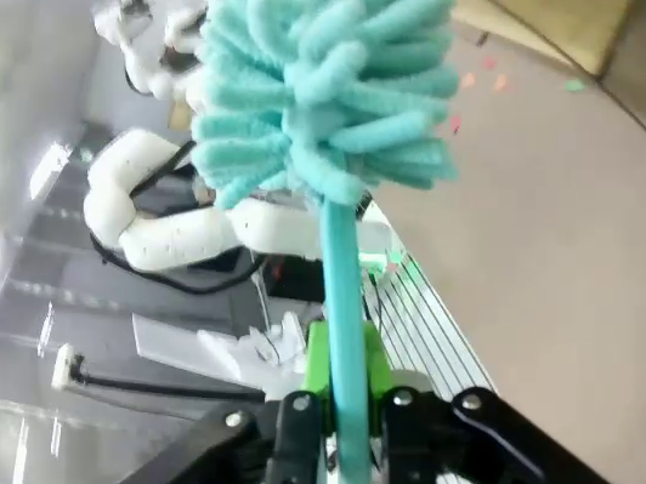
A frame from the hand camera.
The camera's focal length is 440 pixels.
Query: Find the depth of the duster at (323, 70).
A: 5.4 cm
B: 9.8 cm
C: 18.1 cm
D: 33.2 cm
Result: B: 9.8 cm
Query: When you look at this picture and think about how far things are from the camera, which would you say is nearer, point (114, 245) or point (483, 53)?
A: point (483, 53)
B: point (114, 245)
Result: A: point (483, 53)
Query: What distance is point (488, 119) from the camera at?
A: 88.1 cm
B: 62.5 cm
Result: B: 62.5 cm
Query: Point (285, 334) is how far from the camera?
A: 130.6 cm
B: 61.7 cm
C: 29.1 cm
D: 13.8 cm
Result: A: 130.6 cm
